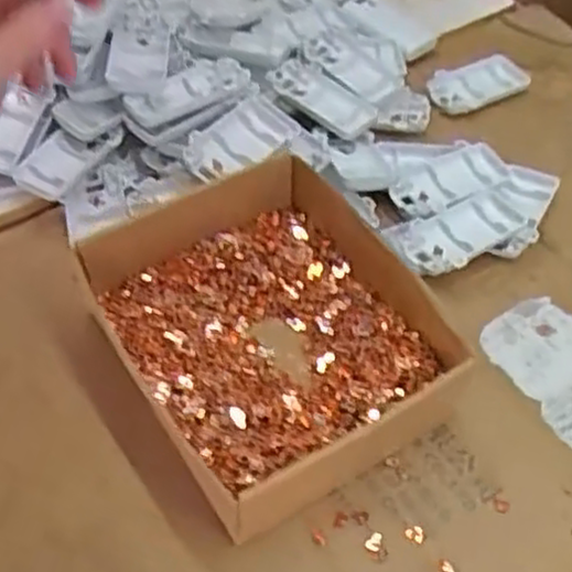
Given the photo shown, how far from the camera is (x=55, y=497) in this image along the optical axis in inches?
19.57

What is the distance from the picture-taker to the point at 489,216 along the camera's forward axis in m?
0.630

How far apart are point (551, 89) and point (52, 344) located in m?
0.508

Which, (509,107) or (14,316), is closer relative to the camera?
(14,316)

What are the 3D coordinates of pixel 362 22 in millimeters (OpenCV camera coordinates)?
(69, -240, 759)

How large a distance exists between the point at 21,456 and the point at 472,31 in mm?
572

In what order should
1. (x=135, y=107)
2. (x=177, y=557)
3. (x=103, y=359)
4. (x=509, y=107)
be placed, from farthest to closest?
(x=509, y=107) → (x=135, y=107) → (x=103, y=359) → (x=177, y=557)

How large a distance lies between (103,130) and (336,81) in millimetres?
202

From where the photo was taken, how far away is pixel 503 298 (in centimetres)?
60.8

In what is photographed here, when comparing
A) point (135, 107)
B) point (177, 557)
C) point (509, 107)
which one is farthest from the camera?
point (509, 107)

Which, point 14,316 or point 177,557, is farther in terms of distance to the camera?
point 14,316

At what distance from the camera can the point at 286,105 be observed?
675 millimetres

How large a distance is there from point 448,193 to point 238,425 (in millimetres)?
263

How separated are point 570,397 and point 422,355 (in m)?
0.115

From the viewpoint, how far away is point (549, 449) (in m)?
0.531

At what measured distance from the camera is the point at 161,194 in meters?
0.608

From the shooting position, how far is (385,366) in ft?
1.743

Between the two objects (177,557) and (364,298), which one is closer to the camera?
(177,557)

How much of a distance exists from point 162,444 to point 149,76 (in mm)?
283

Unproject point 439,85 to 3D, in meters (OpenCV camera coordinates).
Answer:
(0.133, -0.174, 0.724)

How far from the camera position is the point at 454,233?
24.20 inches

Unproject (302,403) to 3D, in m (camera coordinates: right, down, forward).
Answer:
(0.011, 0.076, 0.523)

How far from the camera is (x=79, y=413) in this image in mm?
532
